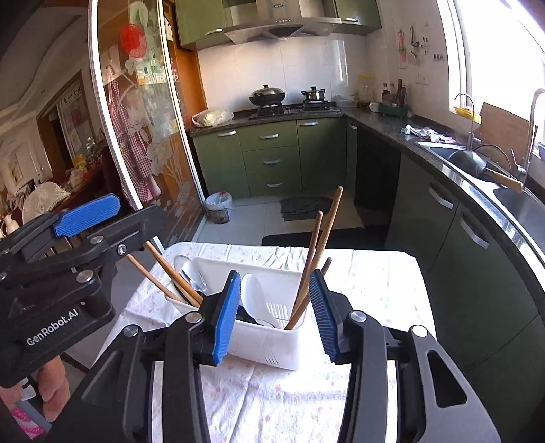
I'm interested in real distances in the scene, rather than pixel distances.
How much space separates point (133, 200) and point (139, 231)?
1.068 meters

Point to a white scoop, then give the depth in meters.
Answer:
(255, 291), 0.200 meters

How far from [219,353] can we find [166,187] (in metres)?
1.441

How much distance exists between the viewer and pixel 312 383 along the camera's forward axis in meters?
0.220

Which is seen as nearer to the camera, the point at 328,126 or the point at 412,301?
the point at 412,301

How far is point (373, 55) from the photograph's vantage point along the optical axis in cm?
143.2

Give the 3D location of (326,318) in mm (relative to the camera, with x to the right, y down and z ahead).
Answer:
(22, 40, 80)

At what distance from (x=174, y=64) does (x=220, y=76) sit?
0.577m

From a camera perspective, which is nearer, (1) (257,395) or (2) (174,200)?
(1) (257,395)

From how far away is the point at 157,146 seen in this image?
3.890 feet

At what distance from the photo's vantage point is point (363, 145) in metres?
1.218

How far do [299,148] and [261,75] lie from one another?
35.82 inches

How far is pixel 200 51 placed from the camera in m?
1.562

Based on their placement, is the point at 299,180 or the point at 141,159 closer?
the point at 141,159

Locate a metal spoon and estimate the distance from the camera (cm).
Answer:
(194, 285), 22.3 cm

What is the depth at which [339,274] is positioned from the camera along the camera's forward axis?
1.224 ft

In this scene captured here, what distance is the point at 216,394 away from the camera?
0.219 m

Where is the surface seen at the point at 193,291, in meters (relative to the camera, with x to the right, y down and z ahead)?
(-0.083, 0.074, 0.206)

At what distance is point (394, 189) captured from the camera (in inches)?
34.88
